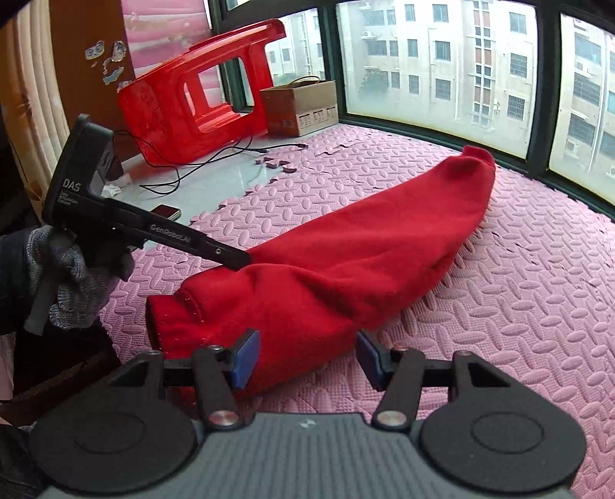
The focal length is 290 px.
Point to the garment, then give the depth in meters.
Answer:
[346,269], 0.229 meters

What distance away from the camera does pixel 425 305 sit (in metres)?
0.250

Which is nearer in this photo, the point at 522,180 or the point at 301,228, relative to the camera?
the point at 301,228

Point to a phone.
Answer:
(165, 211)

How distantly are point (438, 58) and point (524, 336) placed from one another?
64.2 centimetres

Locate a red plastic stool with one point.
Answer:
(200, 96)

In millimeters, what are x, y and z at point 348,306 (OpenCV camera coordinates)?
(30, 29, 199)

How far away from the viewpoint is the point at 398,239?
24.5cm

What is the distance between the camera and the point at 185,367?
86mm

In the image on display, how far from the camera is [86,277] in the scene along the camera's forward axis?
0.175 m

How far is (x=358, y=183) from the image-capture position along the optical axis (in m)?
0.450

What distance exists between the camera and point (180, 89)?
55.3 cm

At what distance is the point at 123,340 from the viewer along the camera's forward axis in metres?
0.248

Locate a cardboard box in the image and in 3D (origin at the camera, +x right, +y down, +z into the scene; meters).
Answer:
(300, 108), at (-0.017, -0.418, 0.676)

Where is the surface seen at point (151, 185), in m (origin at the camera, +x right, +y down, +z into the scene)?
(-0.370, -0.191, 0.592)

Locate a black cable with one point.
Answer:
[202,164]

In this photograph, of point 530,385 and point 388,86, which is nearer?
point 530,385

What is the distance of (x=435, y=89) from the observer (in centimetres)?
55.6

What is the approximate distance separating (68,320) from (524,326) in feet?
1.316

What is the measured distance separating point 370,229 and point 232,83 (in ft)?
3.906

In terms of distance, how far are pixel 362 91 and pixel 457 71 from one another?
0.306m

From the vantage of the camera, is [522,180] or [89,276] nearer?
[89,276]
